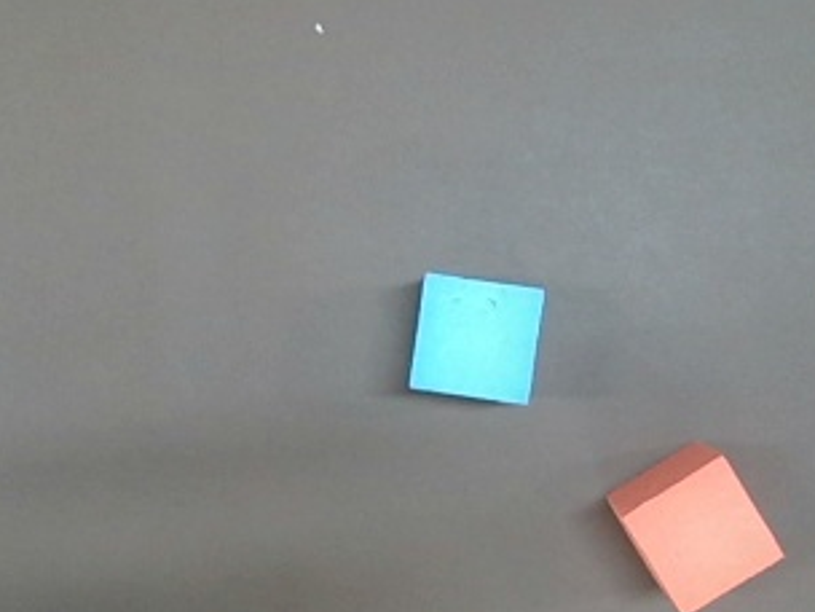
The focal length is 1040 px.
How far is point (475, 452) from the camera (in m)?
0.587
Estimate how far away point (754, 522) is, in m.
0.525
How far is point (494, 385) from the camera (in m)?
0.527
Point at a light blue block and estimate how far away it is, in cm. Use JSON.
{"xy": [475, 339], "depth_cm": 52.5}
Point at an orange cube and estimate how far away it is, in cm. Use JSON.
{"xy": [690, 519], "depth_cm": 52.8}
